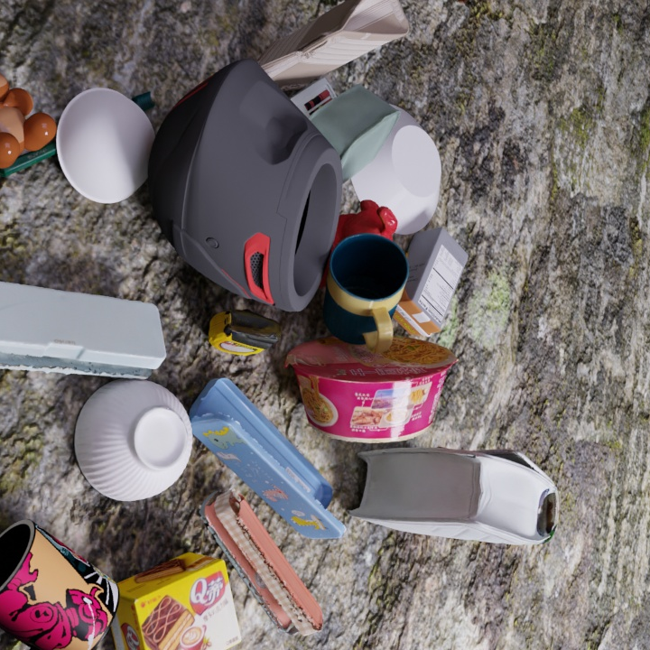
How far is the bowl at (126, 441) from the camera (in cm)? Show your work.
Opposite edges: (133, 380), (133, 501)
Physical size ≈ 11.4 cm
Size in the image = 501 - 380 = 121 px
Focal length ≈ 830 px
Depth = focal length × physical size / size in the image = 830 × 11.4 / 121 = 78.2 cm
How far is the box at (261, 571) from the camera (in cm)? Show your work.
Opposite edges: (213, 495), (310, 635)
Physical size ≈ 17.8 cm
Size in the image = √((310 - 213)² + (635 - 495)²) = 170 px
Depth = focal length × physical size / size in the image = 830 × 17.8 / 170 = 86.9 cm
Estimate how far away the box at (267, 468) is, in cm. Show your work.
Opposite edges: (199, 394), (341, 536)
Physical size ≈ 21.2 cm
Size in the image = √((341 - 199)² + (536 - 394)²) = 201 px
Depth = focal length × physical size / size in the image = 830 × 21.2 / 201 = 87.5 cm
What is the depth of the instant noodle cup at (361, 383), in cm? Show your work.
Opposite edges: (285, 362), (456, 359)
Physical size ≈ 18.7 cm
Size in the image = √((456 - 285)² + (362 - 359)²) = 171 px
Depth = focal length × physical size / size in the image = 830 × 18.7 / 171 = 90.8 cm
